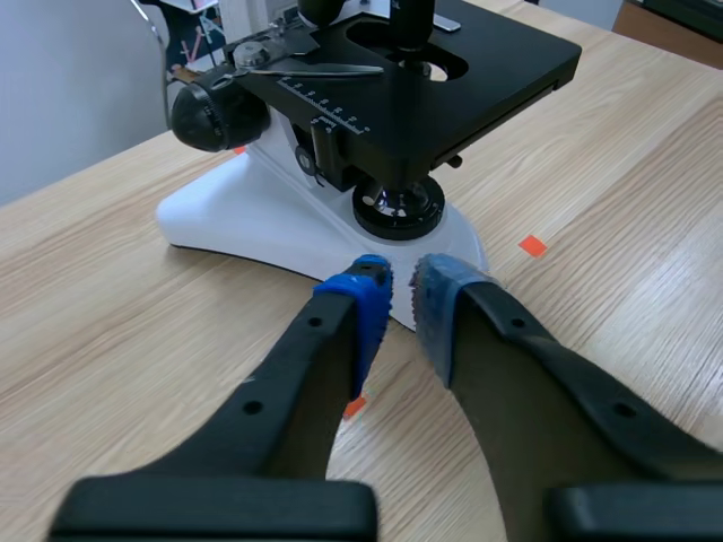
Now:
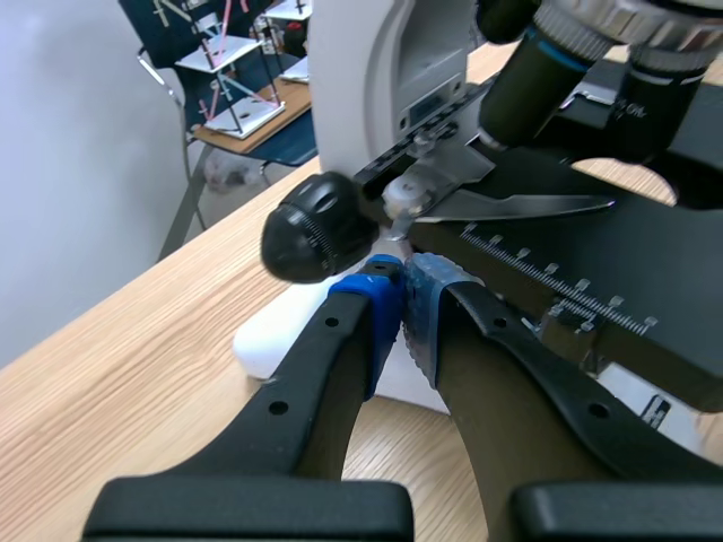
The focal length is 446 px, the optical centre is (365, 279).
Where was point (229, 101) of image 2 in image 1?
[209, 44]
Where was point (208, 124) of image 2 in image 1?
[188, 66]
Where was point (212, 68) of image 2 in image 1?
[195, 9]
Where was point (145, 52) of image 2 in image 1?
out of view
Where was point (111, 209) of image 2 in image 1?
[86, 139]
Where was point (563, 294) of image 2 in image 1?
[324, 114]
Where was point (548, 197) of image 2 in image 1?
[344, 66]
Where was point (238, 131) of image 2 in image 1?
hidden
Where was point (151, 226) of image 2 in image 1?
hidden
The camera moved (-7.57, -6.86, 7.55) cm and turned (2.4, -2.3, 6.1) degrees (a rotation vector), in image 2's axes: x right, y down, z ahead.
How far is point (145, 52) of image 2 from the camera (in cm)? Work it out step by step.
Same point in image 1: out of view, so can't triangulate
Estimated depth ≈ 102.6 cm
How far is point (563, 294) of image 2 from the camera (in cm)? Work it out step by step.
Same point in image 1: (324, 114)
Lens distortion: small
With the camera's turn undone = (324, 114) rotated by (-2.4, 2.3, -6.1) degrees = (326, 140)
Shift in x = 326 - 563 = -237 px
Pixels from centre = 326 - 365 = -39 px
Depth = (focal length · move right - pixels from centre · move ahead) / shift = (446 · (-7.57) - (-39) · 7.55) / (-237) = (-3376.22 - (-294.45)) / (-237) = -3081.77 / (-237) = 13.0 cm
